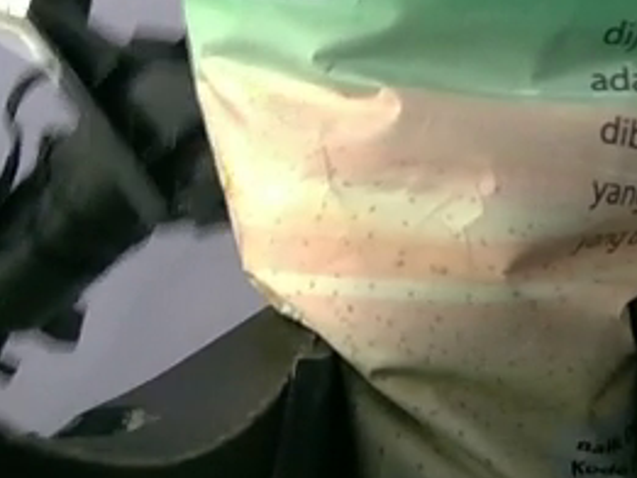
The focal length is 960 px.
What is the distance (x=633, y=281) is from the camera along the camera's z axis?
98mm

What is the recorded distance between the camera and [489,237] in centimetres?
8.8

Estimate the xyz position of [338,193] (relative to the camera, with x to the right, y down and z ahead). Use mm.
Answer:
(2, -4, 92)

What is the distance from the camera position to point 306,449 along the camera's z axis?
86mm

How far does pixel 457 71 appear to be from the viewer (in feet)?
0.277

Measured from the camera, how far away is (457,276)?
9.1 cm

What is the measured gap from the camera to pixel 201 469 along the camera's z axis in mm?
64

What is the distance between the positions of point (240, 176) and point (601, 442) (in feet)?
0.157

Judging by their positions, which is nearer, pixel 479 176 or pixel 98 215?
pixel 479 176

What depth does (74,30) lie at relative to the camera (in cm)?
37.5

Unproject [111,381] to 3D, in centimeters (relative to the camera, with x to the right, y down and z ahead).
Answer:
(-17.0, 11.7, 87.6)

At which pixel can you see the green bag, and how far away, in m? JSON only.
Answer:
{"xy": [523, 8], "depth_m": 0.082}

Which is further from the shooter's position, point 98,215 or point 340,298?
point 98,215

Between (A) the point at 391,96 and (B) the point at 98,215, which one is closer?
(A) the point at 391,96

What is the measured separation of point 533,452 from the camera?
0.100m

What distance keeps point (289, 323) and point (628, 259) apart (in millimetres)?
36

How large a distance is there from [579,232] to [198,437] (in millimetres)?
39

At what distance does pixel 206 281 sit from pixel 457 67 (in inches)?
31.17
